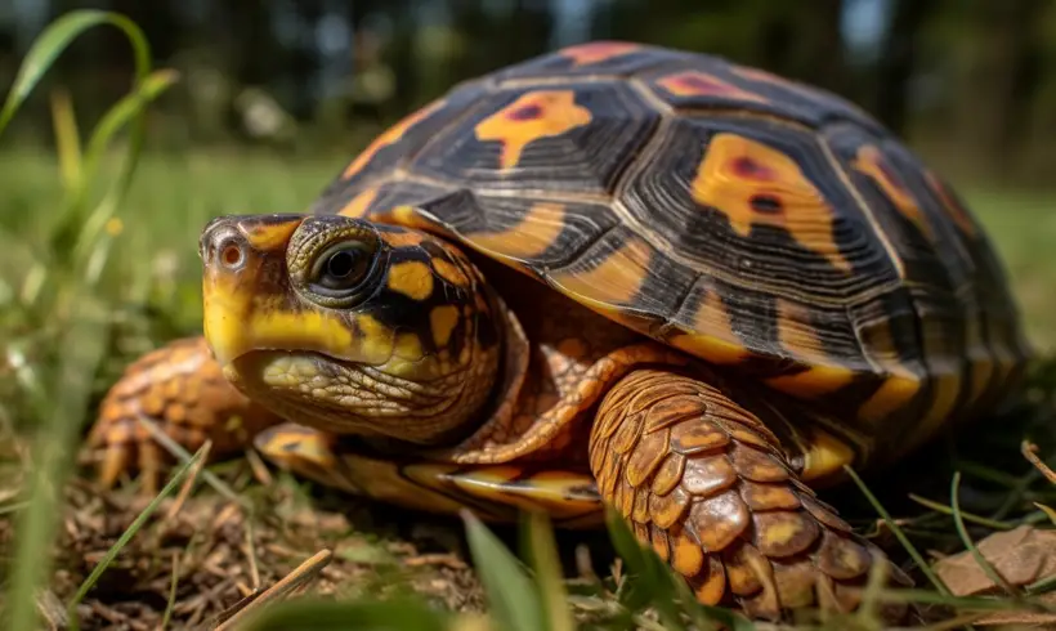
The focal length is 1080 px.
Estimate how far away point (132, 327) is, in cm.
22.1
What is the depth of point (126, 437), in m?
0.182
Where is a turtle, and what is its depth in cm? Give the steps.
Location: (604, 317)
Edges: (128, 368), (1016, 310)
Size in the image = sqrt((1016 - 128)**2 + (368 - 310)**2) = 890 px
Actual size ~ 13.5 cm
Distance from the camera = focal length * actual size / size in the image = 1080 * 13.5 / 890 = 16.4 cm
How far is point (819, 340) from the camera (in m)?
0.164
